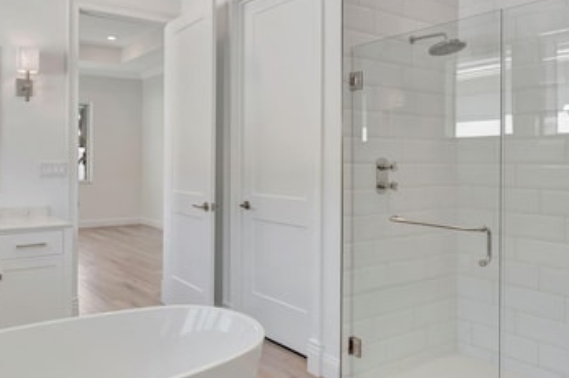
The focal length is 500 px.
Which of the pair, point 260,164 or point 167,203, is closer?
point 260,164

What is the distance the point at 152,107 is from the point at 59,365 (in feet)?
21.5

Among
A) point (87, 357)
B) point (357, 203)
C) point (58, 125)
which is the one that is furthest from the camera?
point (58, 125)

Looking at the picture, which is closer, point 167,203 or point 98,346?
point 98,346

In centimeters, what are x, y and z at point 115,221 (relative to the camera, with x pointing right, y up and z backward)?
(-282, -55, -803)

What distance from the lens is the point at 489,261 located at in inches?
112

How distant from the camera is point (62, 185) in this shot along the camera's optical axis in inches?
132

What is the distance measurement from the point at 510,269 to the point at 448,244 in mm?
371

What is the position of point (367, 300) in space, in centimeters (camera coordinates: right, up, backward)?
(43, -60, -288)

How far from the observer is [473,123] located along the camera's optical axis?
2.93 m

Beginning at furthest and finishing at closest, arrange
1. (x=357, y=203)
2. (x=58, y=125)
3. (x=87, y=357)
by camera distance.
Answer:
(x=58, y=125) → (x=357, y=203) → (x=87, y=357)

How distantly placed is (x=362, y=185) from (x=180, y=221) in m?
1.53

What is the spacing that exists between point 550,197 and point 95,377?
2431mm

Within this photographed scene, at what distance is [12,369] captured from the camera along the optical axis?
1792 millimetres

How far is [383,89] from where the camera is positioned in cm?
286

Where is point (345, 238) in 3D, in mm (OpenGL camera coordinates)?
(305, -257, -2773)

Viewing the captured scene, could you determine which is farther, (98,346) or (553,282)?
(553,282)

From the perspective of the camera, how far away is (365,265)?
2.87m

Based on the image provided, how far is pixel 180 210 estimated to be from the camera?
12.2 feet

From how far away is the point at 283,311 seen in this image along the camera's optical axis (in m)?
3.20

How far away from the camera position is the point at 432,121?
3.04 metres

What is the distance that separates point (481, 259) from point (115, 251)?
4385mm

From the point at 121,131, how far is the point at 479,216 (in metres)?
6.48
